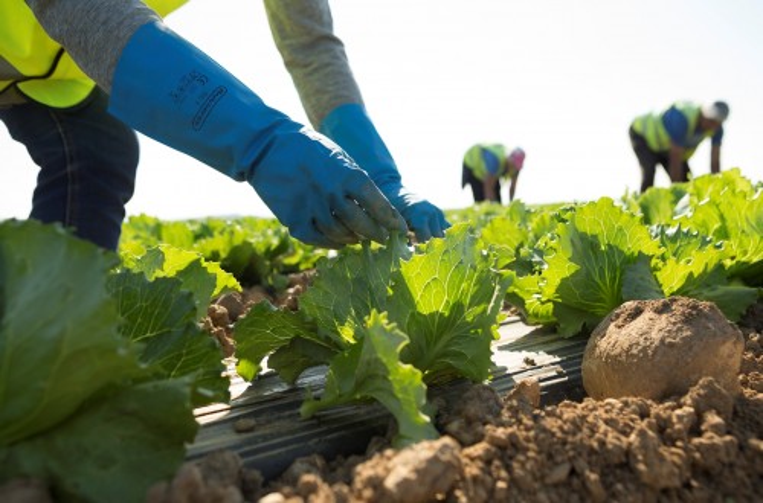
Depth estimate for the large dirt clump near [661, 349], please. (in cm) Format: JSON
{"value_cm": 96.2}
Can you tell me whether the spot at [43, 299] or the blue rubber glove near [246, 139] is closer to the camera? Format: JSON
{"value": "spot at [43, 299]"}
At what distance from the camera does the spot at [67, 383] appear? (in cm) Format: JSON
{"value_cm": 77.4}
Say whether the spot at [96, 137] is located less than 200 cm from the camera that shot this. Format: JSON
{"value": true}
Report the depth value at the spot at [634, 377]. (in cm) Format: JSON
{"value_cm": 96.8}
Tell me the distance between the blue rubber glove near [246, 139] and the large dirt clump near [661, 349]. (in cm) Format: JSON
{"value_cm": 43.8}
